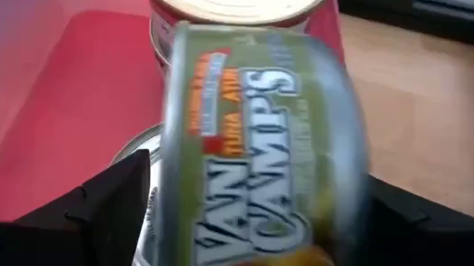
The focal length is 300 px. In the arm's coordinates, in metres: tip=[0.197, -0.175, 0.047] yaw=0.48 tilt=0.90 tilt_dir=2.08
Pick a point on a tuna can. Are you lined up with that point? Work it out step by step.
Tuna can: at (261, 146)
Spot straight below the gripper: (224, 160)
Offset right in the picture ≈ 0.005 m
Offset up in the picture ≈ -0.014 m (measured in the arm's xy plane; from this camera angle, the point appears above the landing spot)
Picture right, in the arm's axes = (cos(yaw), sin(yaw)) = (cos(0.48), sin(0.48)) = (0.887, 0.462)
Picture up, in the arm's axes = (-sin(yaw), cos(yaw)) = (-0.462, 0.887)
Move = offset right × picture right + offset up × picture up = 0.005 × (0.887, 0.462) + (-0.014) × (-0.462, 0.887) = (0.011, -0.010) m
Goal = tip + move = (0.197, -0.175) + (0.011, -0.010) = (0.208, -0.185) m
Distance to move = √(0.011² + (-0.010)²) = 0.015 m
Lined up (within 0.02 m)? 0.015 < 0.02, so yes
